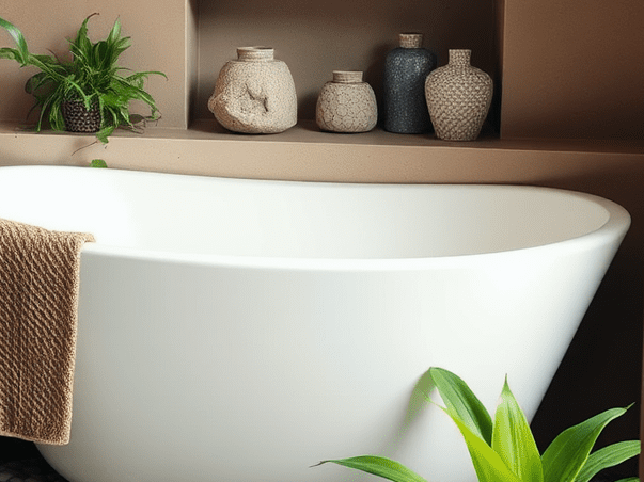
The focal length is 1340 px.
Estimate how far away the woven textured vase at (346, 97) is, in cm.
332.0
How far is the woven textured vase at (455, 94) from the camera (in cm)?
321.9
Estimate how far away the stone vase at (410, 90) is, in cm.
332.6
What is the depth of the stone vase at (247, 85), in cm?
328.7
